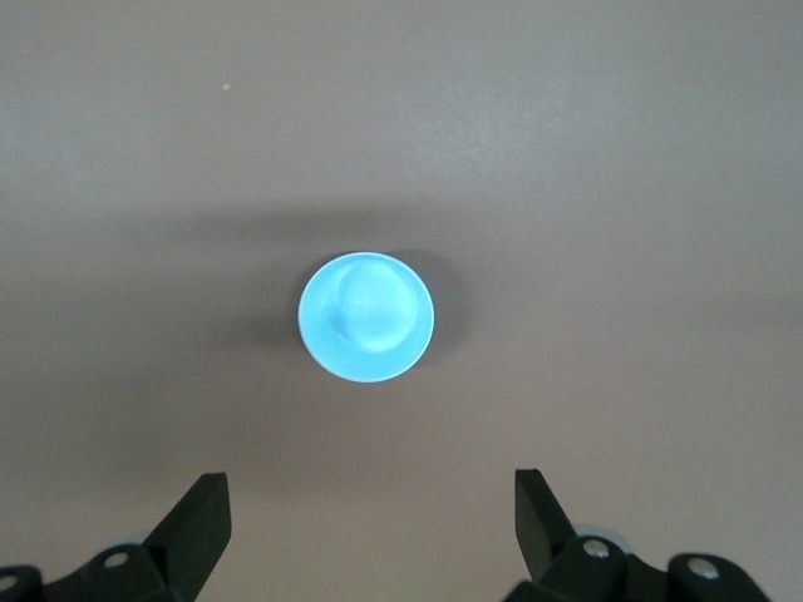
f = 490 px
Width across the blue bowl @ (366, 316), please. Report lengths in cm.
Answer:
12.6 cm.
